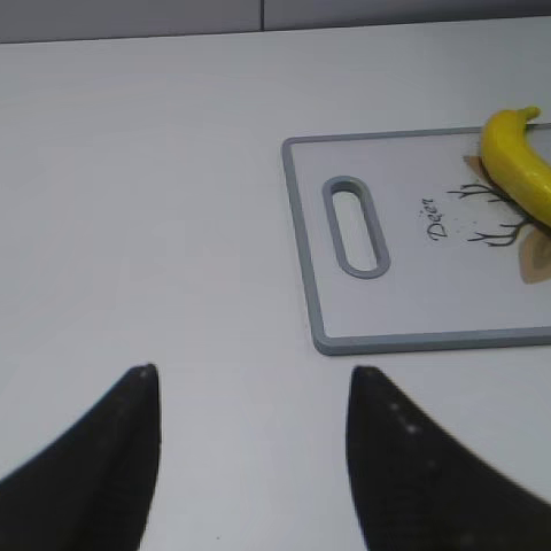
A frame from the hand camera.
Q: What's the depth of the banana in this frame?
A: 16.8 inches
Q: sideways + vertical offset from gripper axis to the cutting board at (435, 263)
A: right: 5.5 inches; down: 3.1 inches
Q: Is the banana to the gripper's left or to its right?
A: right
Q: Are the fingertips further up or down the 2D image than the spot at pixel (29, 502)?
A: up
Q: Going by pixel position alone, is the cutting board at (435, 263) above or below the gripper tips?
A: above
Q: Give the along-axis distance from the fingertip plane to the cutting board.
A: 11.6 inches
